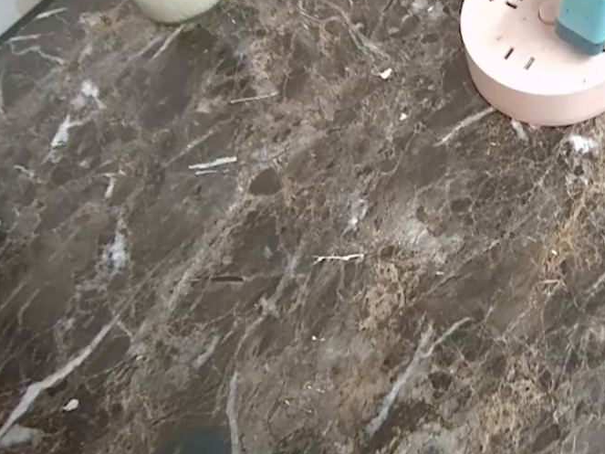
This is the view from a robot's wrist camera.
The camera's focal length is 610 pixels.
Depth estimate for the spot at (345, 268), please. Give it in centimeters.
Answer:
About 32.0 centimeters.
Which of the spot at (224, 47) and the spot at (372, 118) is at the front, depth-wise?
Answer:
The spot at (372, 118).
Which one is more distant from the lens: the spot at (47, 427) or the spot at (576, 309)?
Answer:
The spot at (47, 427).
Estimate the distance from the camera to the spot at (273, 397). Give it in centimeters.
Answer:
About 31.0 centimeters.
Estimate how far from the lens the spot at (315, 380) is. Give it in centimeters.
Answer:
About 30.5 centimeters.
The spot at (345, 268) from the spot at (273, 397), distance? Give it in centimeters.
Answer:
About 6.0 centimeters.
